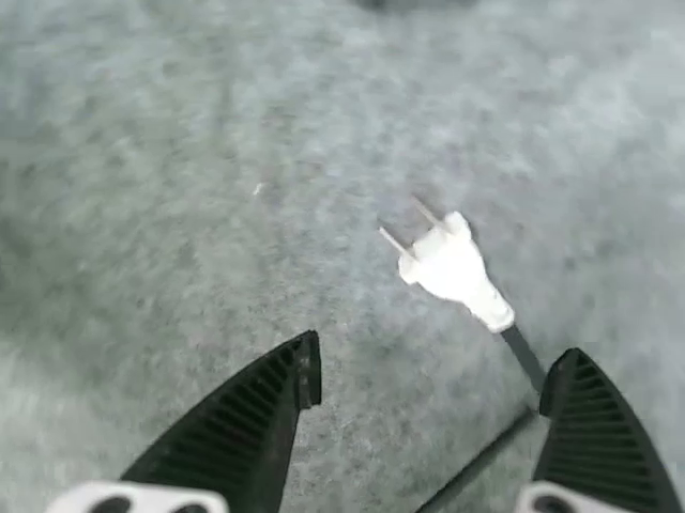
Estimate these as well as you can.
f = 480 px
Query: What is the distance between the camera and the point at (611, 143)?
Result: 13.4 centimeters
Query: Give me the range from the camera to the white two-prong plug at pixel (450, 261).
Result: 15.1 centimeters
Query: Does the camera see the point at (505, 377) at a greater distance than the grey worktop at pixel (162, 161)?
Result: Yes
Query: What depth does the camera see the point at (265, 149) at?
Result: 13.8 centimeters
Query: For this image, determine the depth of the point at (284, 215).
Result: 14.6 centimeters
